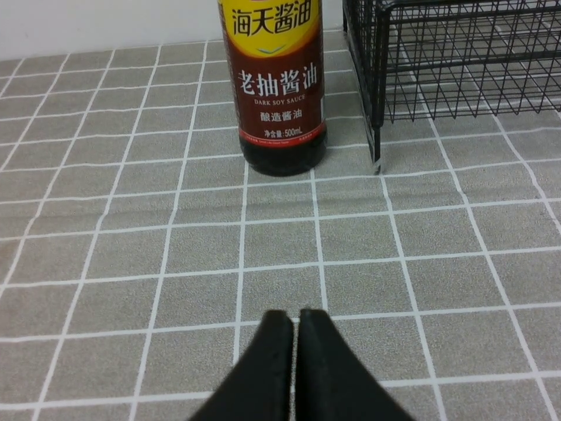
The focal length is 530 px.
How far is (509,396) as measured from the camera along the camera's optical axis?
0.807ft

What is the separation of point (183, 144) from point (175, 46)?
189 millimetres

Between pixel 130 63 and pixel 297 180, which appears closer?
pixel 297 180

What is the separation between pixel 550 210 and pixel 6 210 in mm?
370

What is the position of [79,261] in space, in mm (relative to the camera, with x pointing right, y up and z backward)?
(-127, -32, -336)

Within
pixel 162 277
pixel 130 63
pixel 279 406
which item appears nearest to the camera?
pixel 279 406

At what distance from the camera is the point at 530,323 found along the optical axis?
0.900 feet

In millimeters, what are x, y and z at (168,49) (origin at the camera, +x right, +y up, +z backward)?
(-118, 169, -562)

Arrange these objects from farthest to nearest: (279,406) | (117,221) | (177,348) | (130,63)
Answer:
(130,63) > (117,221) > (177,348) > (279,406)

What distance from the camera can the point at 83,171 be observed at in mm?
410

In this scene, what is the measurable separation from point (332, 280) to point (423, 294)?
52mm

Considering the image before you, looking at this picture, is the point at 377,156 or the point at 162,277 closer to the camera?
the point at 162,277

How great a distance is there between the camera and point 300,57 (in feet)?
1.05

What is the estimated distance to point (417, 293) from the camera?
0.967 ft

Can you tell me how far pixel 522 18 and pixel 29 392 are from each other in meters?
0.56

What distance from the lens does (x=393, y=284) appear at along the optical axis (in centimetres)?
30.1

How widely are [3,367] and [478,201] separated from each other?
29.8 centimetres

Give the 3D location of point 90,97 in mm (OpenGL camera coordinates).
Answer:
(-177, 106, -498)

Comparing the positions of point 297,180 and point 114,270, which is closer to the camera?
point 114,270

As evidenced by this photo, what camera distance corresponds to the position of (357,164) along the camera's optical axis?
389mm

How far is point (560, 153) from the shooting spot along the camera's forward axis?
37.8 centimetres

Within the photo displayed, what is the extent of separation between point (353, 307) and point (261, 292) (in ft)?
0.17

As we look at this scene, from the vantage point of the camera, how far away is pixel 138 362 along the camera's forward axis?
276 mm
